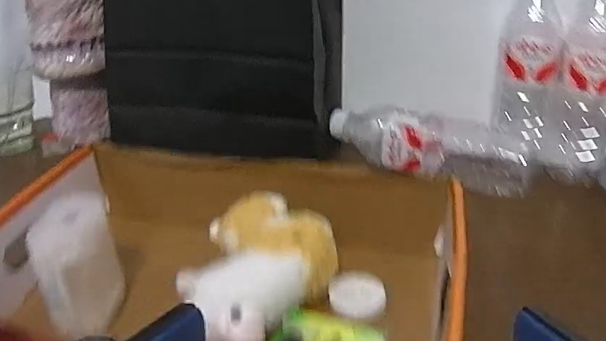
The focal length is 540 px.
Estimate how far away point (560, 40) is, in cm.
51.5
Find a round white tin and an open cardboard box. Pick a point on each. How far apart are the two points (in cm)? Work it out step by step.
Round white tin: at (356, 294), depth ≈ 38.1 cm
Open cardboard box: at (455, 263), depth ≈ 31.6 cm
Difference in the image plane ≈ 6.8 cm
Depth difference = 38.1 - 31.6 = 6.5 cm
Total distance = √(difference in the image plane² + depth difference²) = √(6.8² + 6.5²) = 9.4 cm
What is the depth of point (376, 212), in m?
0.433
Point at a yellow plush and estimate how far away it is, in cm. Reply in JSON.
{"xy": [280, 235], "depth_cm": 36.0}
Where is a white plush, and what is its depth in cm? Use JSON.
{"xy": [245, 287], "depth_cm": 33.1}
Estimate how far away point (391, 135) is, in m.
0.554
